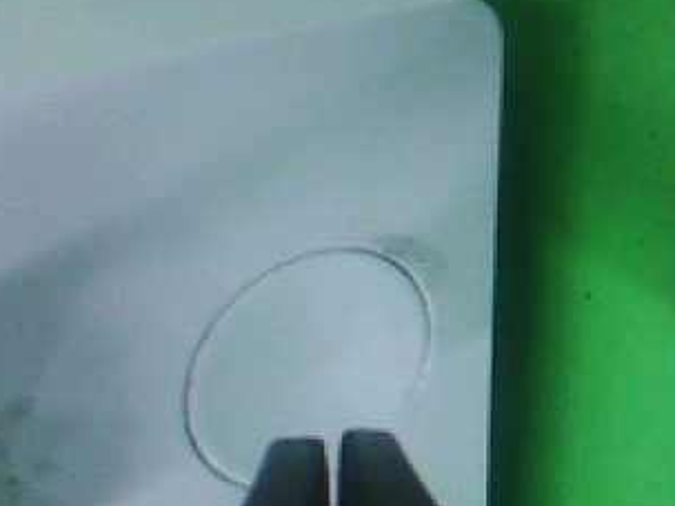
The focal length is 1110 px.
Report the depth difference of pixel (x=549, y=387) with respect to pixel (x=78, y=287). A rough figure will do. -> It's 5 cm farther away.
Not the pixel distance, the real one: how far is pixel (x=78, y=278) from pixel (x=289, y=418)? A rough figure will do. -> roughly 4 cm
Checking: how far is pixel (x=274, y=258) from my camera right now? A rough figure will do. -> 13 cm from the camera.
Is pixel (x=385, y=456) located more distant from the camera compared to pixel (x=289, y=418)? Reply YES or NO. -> NO
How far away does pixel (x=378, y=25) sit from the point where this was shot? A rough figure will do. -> Roughly 12 cm.
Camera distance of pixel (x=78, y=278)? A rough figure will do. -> Roughly 12 cm from the viewpoint.
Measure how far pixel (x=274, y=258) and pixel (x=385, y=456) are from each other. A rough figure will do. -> 3 cm
